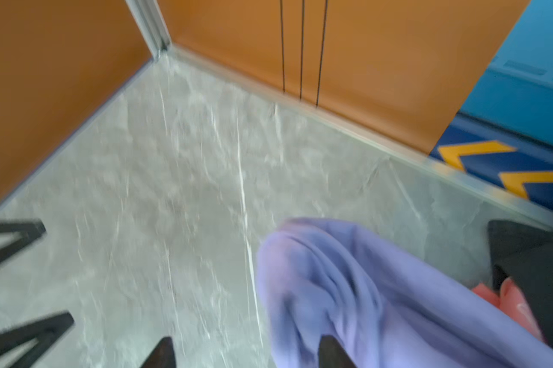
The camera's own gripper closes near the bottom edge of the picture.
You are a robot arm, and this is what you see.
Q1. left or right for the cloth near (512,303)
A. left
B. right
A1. B

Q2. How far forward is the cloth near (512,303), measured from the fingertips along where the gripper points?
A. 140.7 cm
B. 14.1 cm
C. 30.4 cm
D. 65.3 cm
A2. B

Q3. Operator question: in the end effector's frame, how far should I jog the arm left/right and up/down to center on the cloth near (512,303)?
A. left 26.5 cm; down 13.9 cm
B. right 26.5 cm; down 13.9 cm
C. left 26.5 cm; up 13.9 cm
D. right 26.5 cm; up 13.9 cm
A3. B

